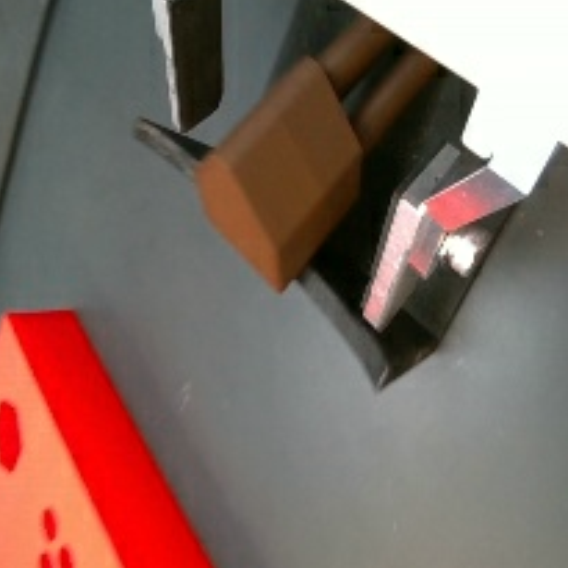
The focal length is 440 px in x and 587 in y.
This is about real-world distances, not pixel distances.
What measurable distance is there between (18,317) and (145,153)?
4.55 inches

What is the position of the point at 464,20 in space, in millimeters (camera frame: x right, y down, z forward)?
(29, -32, 72)

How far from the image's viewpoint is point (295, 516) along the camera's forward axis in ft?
0.713

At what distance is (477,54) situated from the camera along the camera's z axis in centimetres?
7.3

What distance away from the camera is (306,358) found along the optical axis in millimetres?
215

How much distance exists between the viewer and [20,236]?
0.342m

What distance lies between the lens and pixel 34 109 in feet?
1.086

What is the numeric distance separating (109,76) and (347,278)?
0.214 metres

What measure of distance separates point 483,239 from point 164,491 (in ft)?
0.654

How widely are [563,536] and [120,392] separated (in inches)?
9.47

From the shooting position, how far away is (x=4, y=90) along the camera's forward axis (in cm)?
32.3

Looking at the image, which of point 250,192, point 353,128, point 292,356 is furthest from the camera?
point 292,356

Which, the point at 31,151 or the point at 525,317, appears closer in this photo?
the point at 525,317

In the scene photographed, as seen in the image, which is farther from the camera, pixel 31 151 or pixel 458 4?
pixel 31 151

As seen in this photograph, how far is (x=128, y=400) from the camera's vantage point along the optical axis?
10.90 inches

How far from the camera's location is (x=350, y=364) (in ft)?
0.668

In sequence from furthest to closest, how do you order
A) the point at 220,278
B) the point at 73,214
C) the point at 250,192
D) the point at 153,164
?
the point at 73,214, the point at 153,164, the point at 220,278, the point at 250,192

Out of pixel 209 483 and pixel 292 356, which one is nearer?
pixel 292 356

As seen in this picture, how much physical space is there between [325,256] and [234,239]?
0.042 metres

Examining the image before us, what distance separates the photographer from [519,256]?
0.171 m

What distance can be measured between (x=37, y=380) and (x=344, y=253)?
0.189m

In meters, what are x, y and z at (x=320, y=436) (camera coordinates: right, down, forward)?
(0.017, 0.055, 0.211)

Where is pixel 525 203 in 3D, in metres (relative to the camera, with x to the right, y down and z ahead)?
(0.091, -0.023, 0.170)
